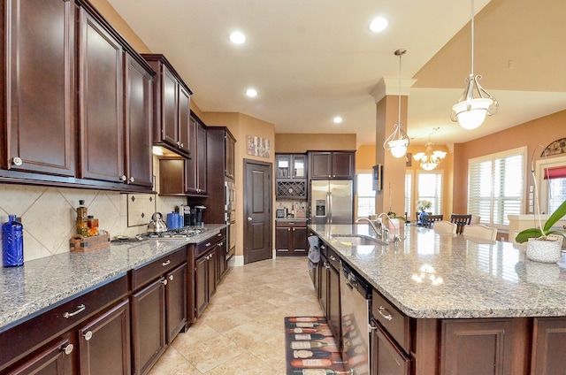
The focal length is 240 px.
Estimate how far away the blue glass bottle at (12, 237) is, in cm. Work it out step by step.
Edge pixels: (11, 214), (13, 267)
True size ~ 28.2 cm
Apparent size = sqrt((13 - 11)**2 + (267 - 214)**2) = 53 px
Distance from the camera = focal length * true size / apparent size = 240 * 28.2 / 53 = 127.7 cm
